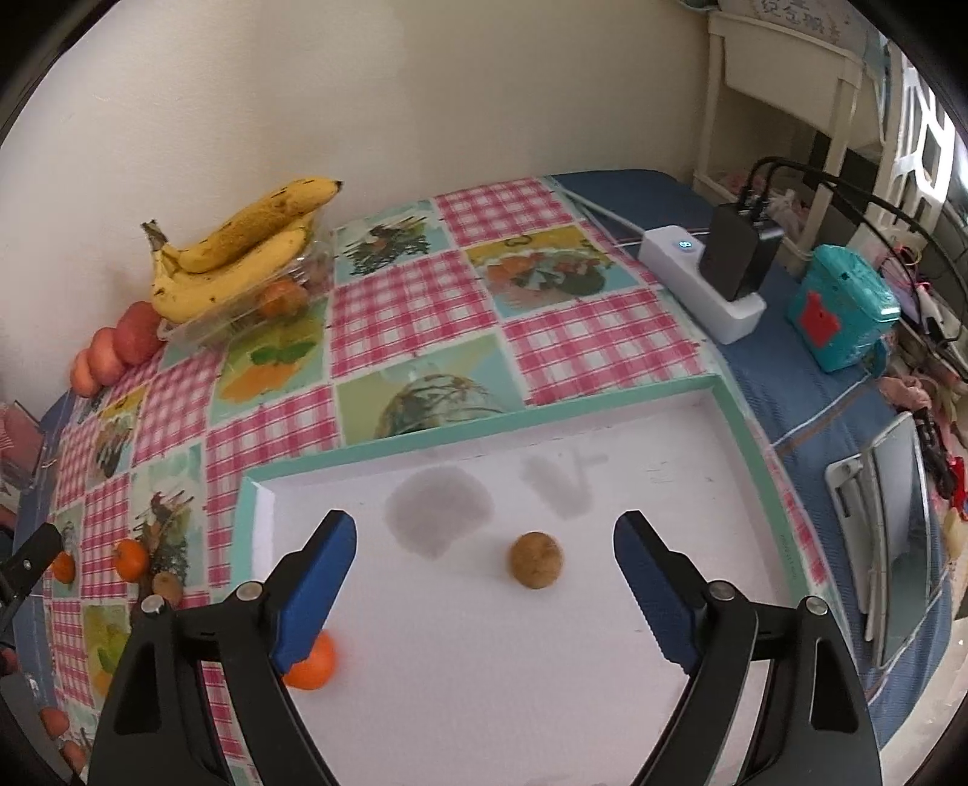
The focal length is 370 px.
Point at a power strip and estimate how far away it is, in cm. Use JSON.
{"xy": [702, 285], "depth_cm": 23.3}
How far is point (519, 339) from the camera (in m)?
0.247
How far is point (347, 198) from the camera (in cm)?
36.1
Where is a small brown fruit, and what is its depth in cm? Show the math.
Position in the image: (536, 560)
Edge pixels: (507, 560), (564, 560)
Apparent span = 564 − 507 = 57 px
Physical span ≈ 2.6 cm
Depth = focal length × physical span / apparent span = 370 × 2.6 / 57 = 16.9 cm
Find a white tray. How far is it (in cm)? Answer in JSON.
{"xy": [484, 424], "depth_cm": 19.4}
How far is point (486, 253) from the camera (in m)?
0.315
